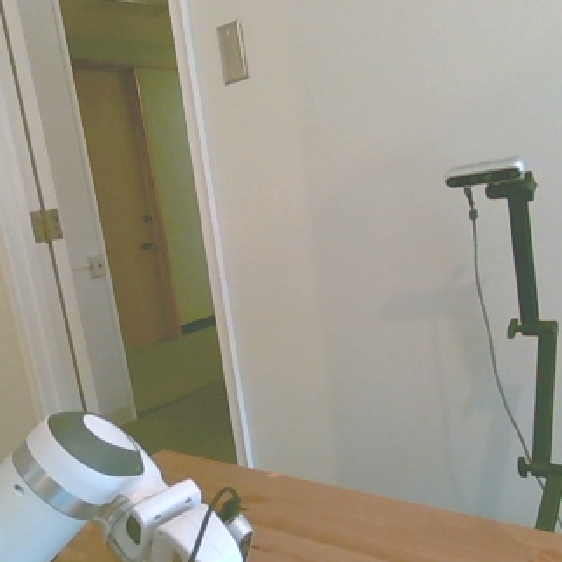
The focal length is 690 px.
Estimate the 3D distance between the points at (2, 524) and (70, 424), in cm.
10.2
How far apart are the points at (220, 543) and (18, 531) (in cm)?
17.9
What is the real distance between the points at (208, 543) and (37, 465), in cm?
16.5
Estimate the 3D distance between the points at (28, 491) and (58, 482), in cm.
2.7
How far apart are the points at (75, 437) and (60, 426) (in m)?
0.02
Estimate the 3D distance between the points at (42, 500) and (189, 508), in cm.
12.6
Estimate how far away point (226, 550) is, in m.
0.57
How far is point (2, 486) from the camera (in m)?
0.61
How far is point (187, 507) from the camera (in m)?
0.61
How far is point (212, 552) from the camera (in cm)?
56.5
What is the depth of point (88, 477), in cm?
60.1
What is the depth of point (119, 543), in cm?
65.1
